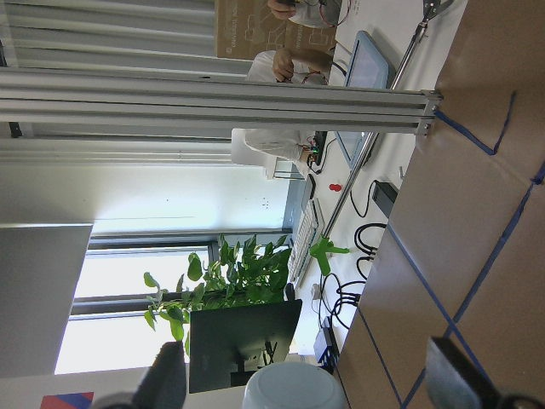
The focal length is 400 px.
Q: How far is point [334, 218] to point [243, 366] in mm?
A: The distance is about 588 mm.
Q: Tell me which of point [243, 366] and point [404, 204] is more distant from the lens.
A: Point [243, 366] is the farther one.
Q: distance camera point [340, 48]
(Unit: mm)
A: Depth: 1185 mm.
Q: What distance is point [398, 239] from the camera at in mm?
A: That's 736 mm.
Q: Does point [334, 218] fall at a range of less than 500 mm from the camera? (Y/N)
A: N
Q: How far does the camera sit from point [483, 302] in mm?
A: Looks like 529 mm.
